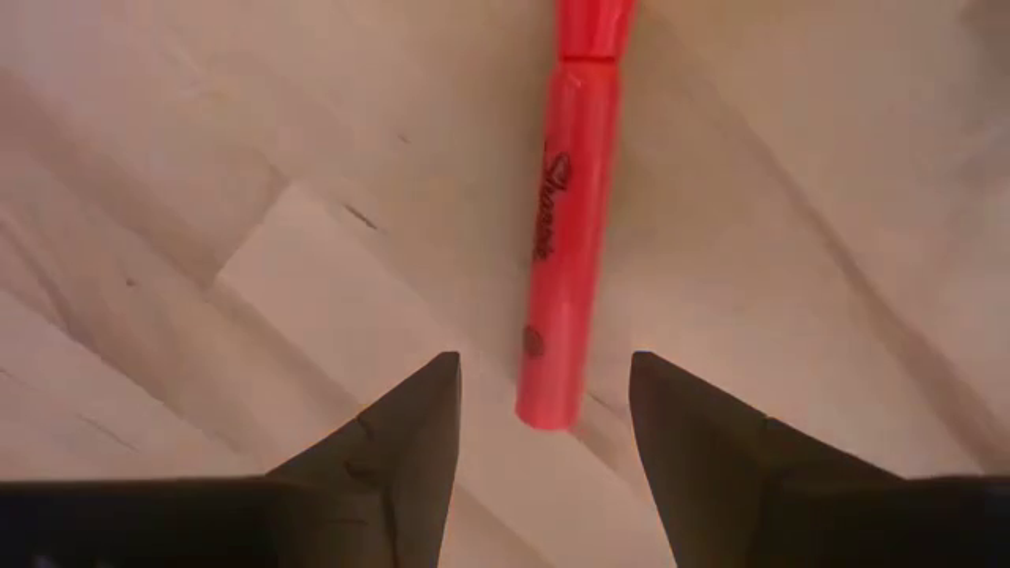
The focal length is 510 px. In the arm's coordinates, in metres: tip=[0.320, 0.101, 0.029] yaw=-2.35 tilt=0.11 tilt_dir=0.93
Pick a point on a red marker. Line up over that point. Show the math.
Red marker: at (576, 254)
Going straight down, the gripper lands at: (552, 324)
Gap right in the picture ≈ 0.005 m
Gap up in the picture ≈ 0.019 m
Picture right, in the arm's axes = (cos(yaw), sin(yaw)) = (cos(-2.35), sin(-2.35)) = (-0.703, -0.711)
Picture up, in the arm's axes = (-sin(yaw), cos(yaw)) = (0.711, -0.703)
Move = gap right × picture right + gap up × picture up = 0.005 × (-0.703, -0.711) + 0.019 × (0.711, -0.703) = (0.010, -0.017) m
New position = tip + move = (0.320, 0.101) + (0.010, -0.017) = (0.330, 0.084) m
Length of the move = √(0.010² + (-0.017)²) = 0.01972 m
Lined up to begin with (within 0.02 m)? 0.01972 < 0.02, so yes
